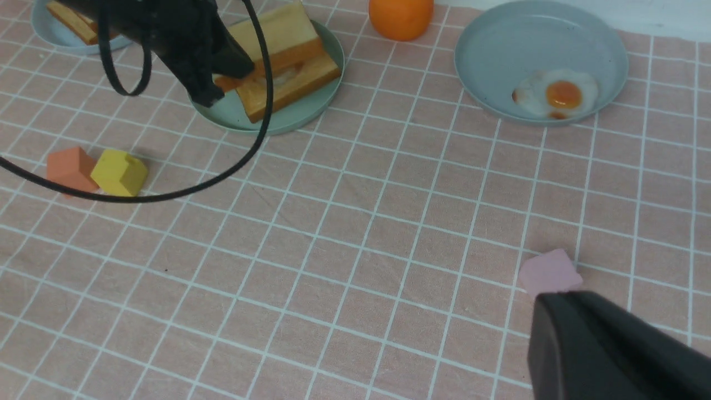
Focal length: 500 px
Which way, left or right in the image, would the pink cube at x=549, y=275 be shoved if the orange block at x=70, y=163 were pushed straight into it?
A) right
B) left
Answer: A) right
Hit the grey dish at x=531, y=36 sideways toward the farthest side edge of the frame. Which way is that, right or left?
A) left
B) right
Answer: A) left
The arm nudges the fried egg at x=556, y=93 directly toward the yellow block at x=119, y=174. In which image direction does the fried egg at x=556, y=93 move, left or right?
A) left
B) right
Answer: A) left
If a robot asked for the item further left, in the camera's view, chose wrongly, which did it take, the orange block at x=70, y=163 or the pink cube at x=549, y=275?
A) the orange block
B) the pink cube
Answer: B) the pink cube
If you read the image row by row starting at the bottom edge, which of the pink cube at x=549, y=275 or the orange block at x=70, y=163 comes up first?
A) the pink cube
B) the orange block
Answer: A) the pink cube
